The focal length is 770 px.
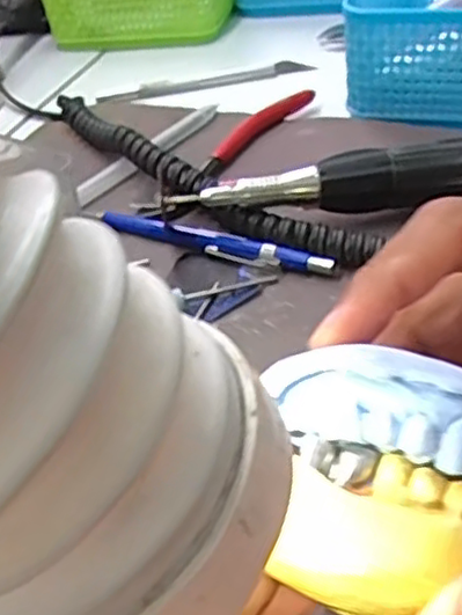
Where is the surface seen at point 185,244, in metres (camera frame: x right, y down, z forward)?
(-0.021, -0.029, 0.356)

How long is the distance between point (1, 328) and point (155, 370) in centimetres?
2.3

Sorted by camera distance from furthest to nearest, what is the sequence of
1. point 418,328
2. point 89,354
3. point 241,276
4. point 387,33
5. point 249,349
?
1. point 387,33
2. point 241,276
3. point 249,349
4. point 418,328
5. point 89,354

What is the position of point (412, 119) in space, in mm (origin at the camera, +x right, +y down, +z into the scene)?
(96, -99, 412)

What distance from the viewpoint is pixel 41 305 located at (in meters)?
0.087

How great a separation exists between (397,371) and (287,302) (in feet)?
0.514

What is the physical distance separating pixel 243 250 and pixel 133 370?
248mm

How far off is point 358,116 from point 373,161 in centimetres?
9.4

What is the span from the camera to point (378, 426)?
16.5cm

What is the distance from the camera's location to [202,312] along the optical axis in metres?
0.323

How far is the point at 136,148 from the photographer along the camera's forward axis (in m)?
0.398

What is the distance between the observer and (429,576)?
0.476 feet

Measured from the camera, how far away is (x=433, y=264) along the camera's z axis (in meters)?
0.183

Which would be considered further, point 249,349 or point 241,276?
point 241,276

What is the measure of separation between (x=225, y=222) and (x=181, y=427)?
259mm

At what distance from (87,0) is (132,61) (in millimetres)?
51

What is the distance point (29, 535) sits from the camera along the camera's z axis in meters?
0.086

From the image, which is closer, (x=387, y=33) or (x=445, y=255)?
(x=445, y=255)

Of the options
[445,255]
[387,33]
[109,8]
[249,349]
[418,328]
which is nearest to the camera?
[445,255]

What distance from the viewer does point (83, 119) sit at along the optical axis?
17.59 inches

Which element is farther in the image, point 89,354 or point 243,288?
point 243,288

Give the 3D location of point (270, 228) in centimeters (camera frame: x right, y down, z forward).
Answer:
(1.7, -3.5, 34.5)

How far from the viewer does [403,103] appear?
0.407m
